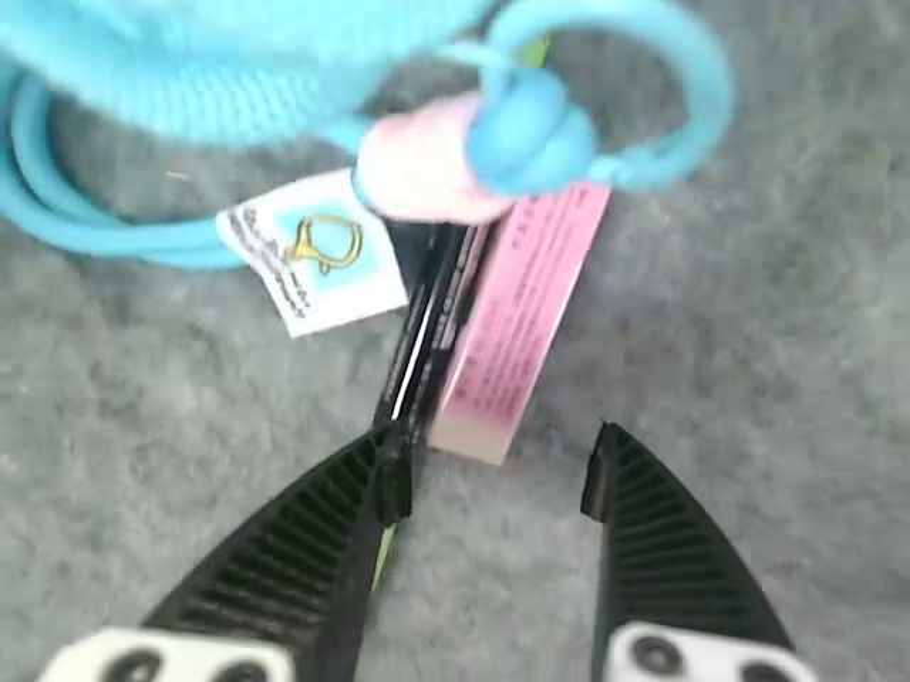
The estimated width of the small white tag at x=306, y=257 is 26mm.
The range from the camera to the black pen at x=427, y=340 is 127mm.
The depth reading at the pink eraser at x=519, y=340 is 121mm.
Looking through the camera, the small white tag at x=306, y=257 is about 124mm away.
